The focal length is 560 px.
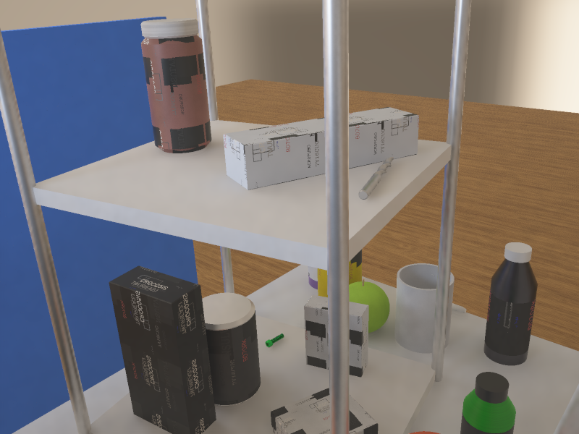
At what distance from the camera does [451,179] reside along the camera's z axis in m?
0.590

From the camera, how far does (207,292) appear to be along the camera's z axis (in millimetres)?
2143

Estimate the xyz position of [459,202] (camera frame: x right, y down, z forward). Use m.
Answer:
(0.862, -0.072, 2.870)

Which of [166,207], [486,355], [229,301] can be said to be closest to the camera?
[166,207]

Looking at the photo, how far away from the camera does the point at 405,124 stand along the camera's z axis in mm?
530

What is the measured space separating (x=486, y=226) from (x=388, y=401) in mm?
2109

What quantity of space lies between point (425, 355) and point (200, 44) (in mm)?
477

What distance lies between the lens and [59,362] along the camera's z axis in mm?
1073

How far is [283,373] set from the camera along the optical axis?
27.28 inches

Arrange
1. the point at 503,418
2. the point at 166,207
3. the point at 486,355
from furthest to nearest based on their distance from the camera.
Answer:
the point at 486,355 > the point at 503,418 > the point at 166,207

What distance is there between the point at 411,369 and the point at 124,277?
0.359 metres

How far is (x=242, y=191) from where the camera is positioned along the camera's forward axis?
18.66 inches

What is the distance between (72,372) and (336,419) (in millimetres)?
311

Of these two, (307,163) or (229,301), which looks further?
(229,301)

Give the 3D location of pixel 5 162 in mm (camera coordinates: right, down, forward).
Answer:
(-459, -88, 913)

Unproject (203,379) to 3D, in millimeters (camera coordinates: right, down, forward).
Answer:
(-90, 170, 590)

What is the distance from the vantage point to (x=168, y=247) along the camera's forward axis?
1.213 m

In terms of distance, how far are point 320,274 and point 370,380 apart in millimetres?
195

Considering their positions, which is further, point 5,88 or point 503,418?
point 503,418

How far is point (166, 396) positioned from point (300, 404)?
0.465 feet

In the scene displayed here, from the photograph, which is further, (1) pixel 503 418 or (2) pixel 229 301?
(2) pixel 229 301

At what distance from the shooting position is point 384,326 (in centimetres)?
80.5

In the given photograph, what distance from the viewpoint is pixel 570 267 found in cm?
220.5
